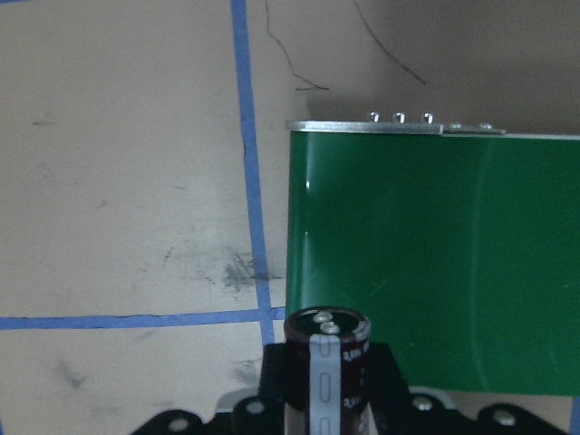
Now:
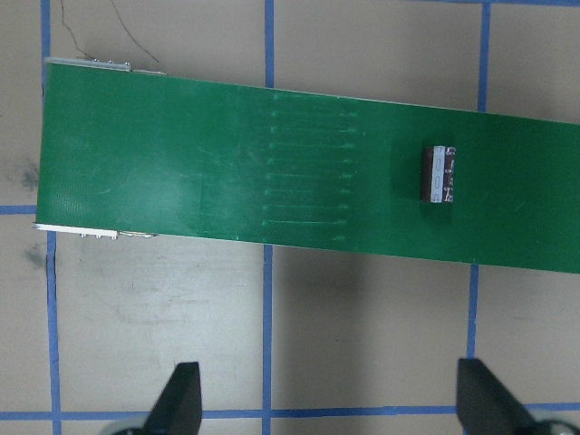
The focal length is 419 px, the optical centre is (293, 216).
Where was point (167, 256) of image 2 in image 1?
hidden
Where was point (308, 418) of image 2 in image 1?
out of view
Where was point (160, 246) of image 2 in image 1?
hidden
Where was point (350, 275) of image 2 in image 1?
out of view
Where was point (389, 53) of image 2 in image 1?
out of view
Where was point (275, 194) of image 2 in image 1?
out of view
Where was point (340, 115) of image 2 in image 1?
out of view
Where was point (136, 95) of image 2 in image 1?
[457, 177]
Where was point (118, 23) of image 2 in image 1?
[359, 24]
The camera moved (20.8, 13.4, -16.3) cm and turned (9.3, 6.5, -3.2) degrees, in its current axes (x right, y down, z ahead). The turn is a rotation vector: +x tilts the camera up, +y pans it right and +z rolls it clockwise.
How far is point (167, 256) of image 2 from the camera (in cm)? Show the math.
In image 1: hidden, so can't triangulate
Depth by eye ≈ 47.7 cm
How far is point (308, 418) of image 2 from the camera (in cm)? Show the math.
In image 1: out of view, so can't triangulate
Depth by eye ≈ 49.8 cm
